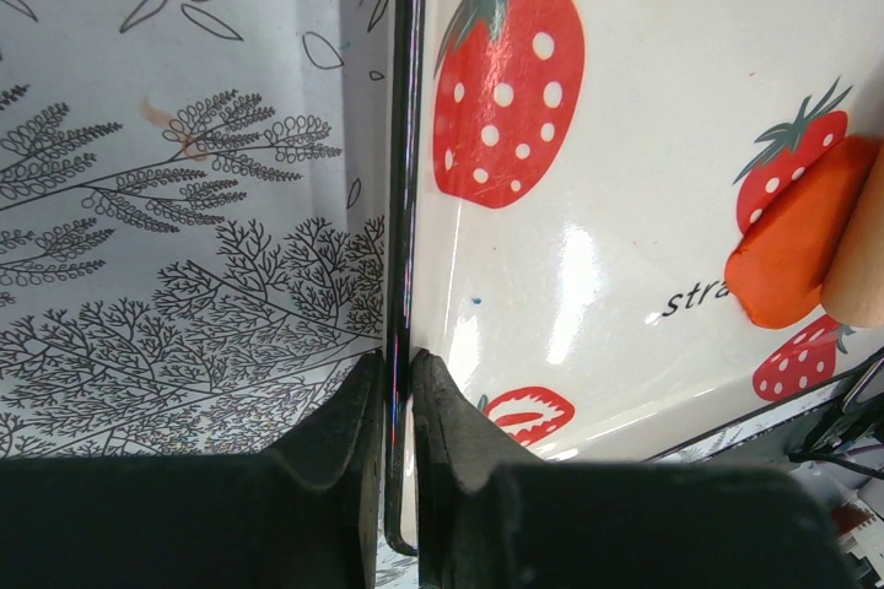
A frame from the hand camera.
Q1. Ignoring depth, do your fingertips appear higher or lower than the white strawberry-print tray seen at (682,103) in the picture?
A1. lower

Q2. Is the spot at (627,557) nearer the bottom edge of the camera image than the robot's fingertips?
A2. yes

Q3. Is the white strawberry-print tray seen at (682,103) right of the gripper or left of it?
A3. right

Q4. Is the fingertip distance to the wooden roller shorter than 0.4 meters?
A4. yes

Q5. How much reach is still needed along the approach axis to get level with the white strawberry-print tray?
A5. around 0.05 meters

